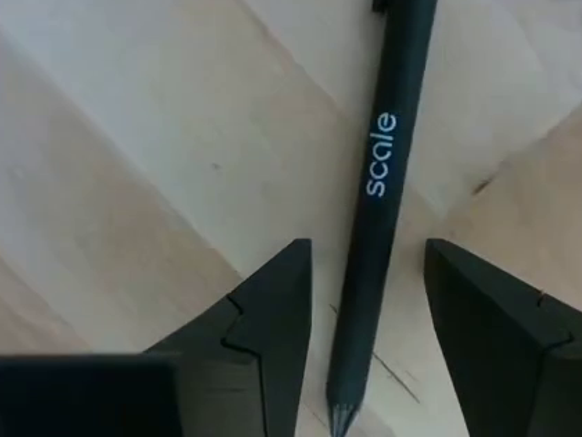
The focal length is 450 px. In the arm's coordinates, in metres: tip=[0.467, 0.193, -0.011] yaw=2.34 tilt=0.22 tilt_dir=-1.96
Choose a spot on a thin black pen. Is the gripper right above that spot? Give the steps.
Thin black pen: at (377, 158)
Going straight down, the gripper lands at: (377, 263)
Error right in the picture ≈ 0.000 m
Error up in the picture ≈ 0.025 m
Picture right, in the arm's axes = (cos(yaw), sin(yaw)) = (cos(2.34), sin(2.34)) = (-0.696, 0.718)
Picture up, in the arm's axes = (-sin(yaw), cos(yaw)) = (-0.718, -0.696)
Move = error right × picture right + error up × picture up = 0.000 × (-0.696, 0.718) + 0.025 × (-0.718, -0.696) = (-0.018, -0.017) m
Target = tip + move = (0.467, 0.193) + (-0.018, -0.017) = (0.449, 0.176) m
Length of the move = √((-0.018)² + (-0.017)²) = 0.025 m
Lined up (within 0.02 m)? 0.025 ≥ 0.02, so no
